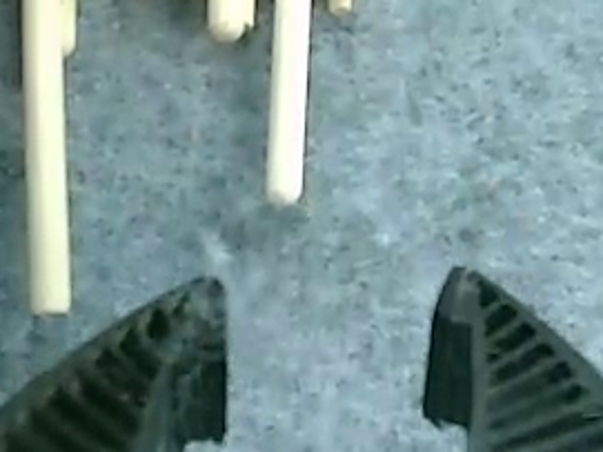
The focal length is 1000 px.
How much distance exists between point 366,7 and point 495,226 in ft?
0.138

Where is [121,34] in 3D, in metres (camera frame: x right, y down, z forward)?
(-0.028, -0.029, 0.153)

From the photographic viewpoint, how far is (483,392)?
10.7 centimetres

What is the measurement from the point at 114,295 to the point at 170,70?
0.116ft

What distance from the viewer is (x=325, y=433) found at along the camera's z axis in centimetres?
15.7

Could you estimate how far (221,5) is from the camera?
0.149 meters

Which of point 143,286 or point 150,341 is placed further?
point 143,286

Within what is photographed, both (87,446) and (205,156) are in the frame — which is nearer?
(87,446)

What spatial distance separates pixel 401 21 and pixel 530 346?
0.071 meters

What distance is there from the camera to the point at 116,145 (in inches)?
5.97

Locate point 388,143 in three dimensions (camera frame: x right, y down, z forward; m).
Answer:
(0.014, -0.013, 0.163)

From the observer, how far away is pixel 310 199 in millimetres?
159

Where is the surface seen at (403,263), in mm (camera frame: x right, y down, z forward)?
(16, 6, 163)

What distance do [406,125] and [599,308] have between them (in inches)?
1.76

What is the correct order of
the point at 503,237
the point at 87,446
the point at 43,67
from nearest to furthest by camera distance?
the point at 87,446 → the point at 43,67 → the point at 503,237

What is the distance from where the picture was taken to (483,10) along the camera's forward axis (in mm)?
169

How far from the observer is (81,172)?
150 millimetres

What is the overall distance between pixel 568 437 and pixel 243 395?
0.065 metres

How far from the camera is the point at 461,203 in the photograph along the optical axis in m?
0.166

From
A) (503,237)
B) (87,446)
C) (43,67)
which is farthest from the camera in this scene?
(503,237)

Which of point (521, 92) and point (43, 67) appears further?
point (521, 92)

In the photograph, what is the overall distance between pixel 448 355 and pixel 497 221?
0.170ft

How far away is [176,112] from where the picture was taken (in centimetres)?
15.5
